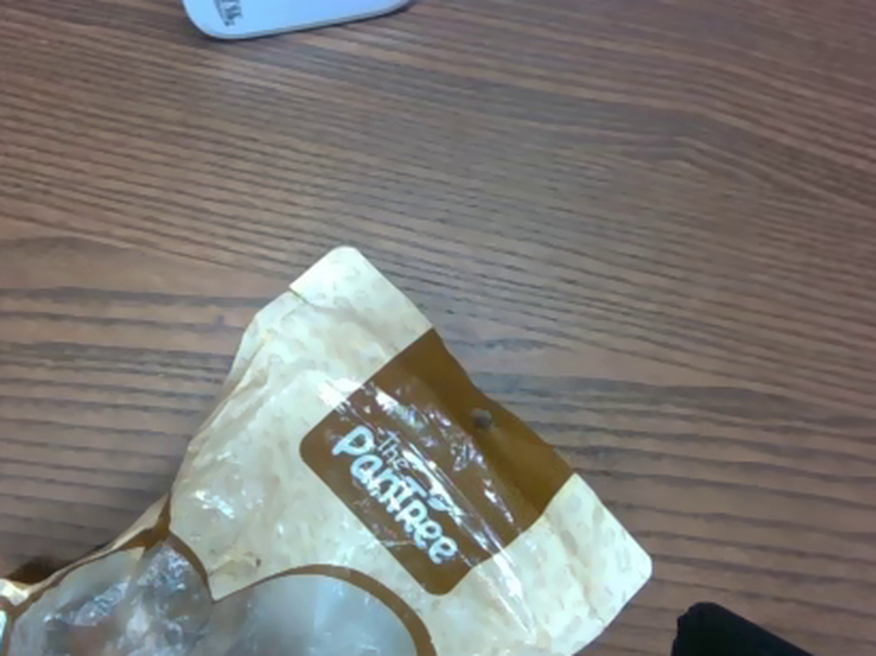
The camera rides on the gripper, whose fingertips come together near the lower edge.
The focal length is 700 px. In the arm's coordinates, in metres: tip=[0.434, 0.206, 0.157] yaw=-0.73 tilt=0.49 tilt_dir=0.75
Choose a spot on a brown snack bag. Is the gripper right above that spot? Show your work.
Brown snack bag: pixel (379, 556)
Spot straight below the gripper: (324, 512)
Gap right in the picture ~ 0.018 m
Gap up in the picture ~ -0.014 m
Picture right, in the arm's axes = (cos(yaw), sin(yaw)) = (cos(-0.73), sin(-0.73)) = (0.745, -0.667)
Picture up, in the arm's axes = (-sin(yaw), cos(yaw)) = (0.667, 0.745)
Move = gap right * picture right + gap up * picture up = 0.018 * (0.745, -0.667) + (-0.014) * (0.667, 0.745) = (0.004, -0.022) m
Target = tip + move = (0.434, 0.206) + (0.004, -0.022) = (0.438, 0.184) m
Length of the move = sqrt(0.004**2 + (-0.022)**2) = 0.022 m
Lined up (within 0.02 m)? 0.022 >= 0.02, so no
